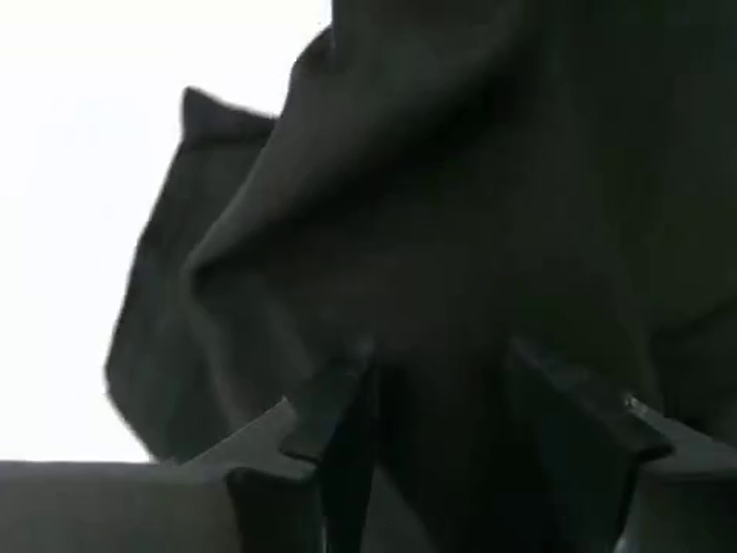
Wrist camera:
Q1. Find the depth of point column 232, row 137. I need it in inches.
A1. ~7 in

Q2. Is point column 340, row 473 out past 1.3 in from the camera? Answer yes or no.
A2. Yes

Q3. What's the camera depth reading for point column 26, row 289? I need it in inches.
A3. ~8 in

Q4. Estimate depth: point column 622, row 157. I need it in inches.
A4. ~5 in

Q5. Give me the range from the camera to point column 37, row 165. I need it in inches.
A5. ~8 in

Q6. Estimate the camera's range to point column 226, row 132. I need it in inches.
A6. ~7 in

